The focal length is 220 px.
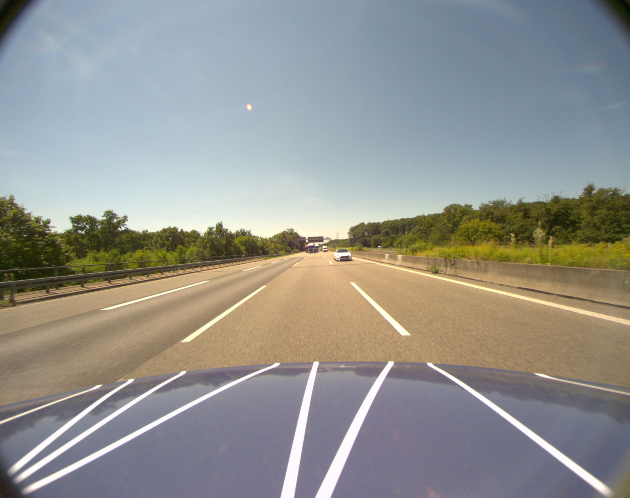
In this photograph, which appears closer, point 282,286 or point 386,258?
point 282,286

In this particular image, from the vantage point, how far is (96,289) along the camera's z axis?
34.5ft

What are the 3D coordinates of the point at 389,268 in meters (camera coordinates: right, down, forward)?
(5.04, 1.20, 15.29)

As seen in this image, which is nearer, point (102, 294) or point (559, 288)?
point (559, 288)

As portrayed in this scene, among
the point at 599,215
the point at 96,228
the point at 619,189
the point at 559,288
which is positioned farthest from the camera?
the point at 96,228

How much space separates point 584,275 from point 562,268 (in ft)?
2.32

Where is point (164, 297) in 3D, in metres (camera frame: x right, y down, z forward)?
(-5.95, 1.80, 8.69)

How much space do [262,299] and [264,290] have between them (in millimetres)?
1786

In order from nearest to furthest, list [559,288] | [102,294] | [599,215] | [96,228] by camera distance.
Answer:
[559,288]
[102,294]
[599,215]
[96,228]

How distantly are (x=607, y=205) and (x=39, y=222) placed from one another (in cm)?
8859

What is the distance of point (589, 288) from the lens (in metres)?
5.37

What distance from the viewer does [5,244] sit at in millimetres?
10743

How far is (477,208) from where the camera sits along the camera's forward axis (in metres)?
70.8

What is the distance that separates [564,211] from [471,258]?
77.9 m

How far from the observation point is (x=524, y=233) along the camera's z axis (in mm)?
47327

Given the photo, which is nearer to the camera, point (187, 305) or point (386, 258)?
point (187, 305)

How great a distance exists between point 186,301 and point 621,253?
42.5 feet

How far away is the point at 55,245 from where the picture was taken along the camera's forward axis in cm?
1278

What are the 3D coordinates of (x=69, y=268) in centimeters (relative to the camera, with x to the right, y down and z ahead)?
(-1466, 101, 1313)

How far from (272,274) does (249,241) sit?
122 feet

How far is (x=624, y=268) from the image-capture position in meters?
4.83

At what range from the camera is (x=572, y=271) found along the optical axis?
5754mm

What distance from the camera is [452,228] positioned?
71.7 meters
